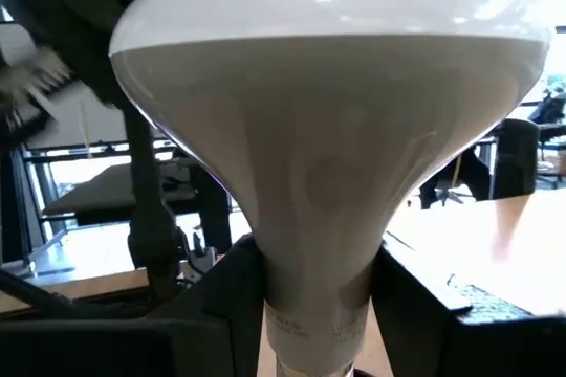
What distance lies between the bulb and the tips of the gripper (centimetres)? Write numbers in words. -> six centimetres
